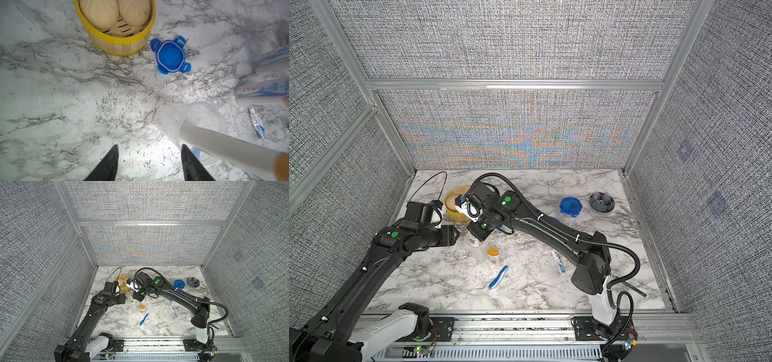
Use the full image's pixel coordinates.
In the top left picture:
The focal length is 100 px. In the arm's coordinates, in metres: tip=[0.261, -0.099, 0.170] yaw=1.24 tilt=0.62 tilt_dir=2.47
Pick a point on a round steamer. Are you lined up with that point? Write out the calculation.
Round steamer: at (115, 42)
Spot straight below the gripper: (132, 121)
Error right in the image: about -0.041 m
Error up in the image: about 0.152 m
Image right, in the arm's axes = (cos(yaw), sin(yaw)) = (cos(1.24), sin(1.24)) = (0.325, 0.946)
Image up, in the arm's axes = (-sin(yaw), cos(yaw)) = (-0.946, 0.325)
Move = error right * image right + error up * image up = -0.041 * (0.325, 0.946) + 0.152 * (-0.946, 0.325) = (-0.157, 0.011) m
New position = tip + move = (0.261, -0.099) + (-0.157, 0.011) = (0.104, -0.088) m
Length of the move = sqrt((-0.157)^2 + 0.011^2) = 0.157 m
Lined up (within 0.02 m)? 0.157 >= 0.02, so no
